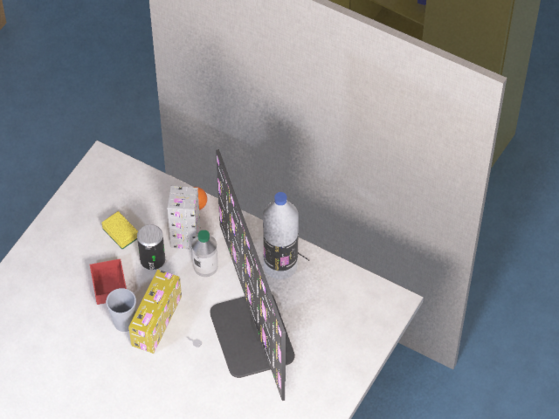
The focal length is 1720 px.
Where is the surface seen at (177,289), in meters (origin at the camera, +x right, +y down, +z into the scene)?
(-0.257, 0.201, 4.340)

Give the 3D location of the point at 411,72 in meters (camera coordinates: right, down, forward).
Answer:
(0.327, -0.338, 4.259)

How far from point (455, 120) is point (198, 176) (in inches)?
44.43

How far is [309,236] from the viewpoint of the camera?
201.71 inches

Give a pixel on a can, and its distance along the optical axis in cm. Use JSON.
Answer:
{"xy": [151, 247], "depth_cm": 435.5}

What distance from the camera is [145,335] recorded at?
424.6 centimetres

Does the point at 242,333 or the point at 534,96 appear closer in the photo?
the point at 242,333

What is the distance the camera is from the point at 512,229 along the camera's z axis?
556.7 centimetres

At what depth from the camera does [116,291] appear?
4291 millimetres

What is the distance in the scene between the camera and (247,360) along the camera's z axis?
14.074ft

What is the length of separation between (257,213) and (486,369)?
0.854 meters

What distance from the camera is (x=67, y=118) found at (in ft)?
19.085

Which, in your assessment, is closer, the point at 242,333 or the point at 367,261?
the point at 242,333

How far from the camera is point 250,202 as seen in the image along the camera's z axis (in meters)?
5.155

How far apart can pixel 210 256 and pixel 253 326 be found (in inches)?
8.33

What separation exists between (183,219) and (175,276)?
151 millimetres

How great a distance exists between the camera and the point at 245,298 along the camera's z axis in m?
4.255

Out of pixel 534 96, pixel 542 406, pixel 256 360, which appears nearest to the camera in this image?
pixel 256 360

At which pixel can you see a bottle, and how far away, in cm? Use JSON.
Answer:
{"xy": [280, 237], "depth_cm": 427.1}
